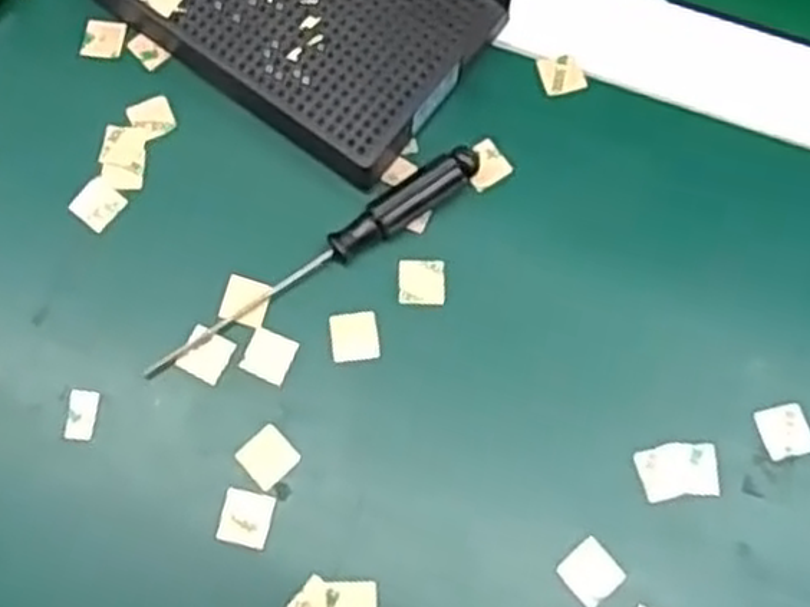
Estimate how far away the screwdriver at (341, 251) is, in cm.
35.0
